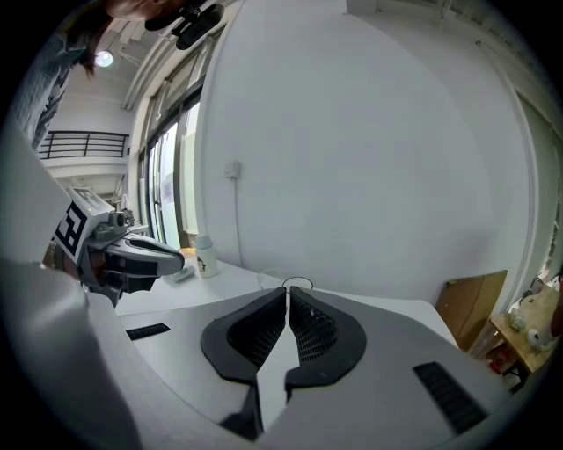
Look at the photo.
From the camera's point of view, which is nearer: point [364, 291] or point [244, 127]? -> point [364, 291]
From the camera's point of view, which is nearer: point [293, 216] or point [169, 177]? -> point [293, 216]
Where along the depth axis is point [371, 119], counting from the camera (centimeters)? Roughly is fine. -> 38
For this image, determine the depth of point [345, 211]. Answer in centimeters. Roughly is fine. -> 49
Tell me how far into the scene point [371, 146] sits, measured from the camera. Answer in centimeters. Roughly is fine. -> 41
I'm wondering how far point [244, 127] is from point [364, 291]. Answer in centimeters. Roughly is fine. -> 101
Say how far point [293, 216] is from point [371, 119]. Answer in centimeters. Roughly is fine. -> 53
